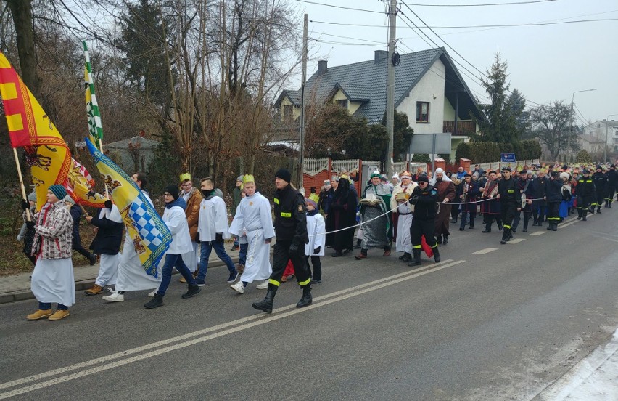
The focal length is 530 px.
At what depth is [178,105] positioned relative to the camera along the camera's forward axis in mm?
15758

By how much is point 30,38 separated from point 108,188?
5.83 meters

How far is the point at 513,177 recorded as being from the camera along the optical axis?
1438 centimetres

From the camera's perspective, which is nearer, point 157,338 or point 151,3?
point 157,338

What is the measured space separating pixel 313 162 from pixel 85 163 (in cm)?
948

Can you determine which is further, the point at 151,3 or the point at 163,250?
the point at 151,3

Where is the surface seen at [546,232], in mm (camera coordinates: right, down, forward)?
(6797, 924, 15141)

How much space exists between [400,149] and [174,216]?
21.2m

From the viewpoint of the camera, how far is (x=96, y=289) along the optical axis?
809 cm

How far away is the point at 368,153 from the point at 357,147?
2.35ft

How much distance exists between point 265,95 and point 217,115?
2477 mm

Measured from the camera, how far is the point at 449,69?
128ft

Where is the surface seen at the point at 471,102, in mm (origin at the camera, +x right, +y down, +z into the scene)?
(12829, -7778, 41875)

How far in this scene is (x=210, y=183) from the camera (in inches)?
336

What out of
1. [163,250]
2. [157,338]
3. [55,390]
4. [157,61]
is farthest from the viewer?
[157,61]

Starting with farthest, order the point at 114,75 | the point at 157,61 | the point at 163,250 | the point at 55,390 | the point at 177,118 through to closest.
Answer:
the point at 114,75, the point at 157,61, the point at 177,118, the point at 163,250, the point at 55,390

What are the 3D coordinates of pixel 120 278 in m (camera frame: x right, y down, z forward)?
(-2.70, 1.12, 7.57)

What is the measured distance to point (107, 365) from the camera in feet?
16.9

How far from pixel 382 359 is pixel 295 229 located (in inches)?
88.5

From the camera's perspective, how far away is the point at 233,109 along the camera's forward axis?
53.4ft

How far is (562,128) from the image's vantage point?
67812mm

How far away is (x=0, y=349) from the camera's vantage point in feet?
18.5

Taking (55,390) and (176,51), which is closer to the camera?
(55,390)
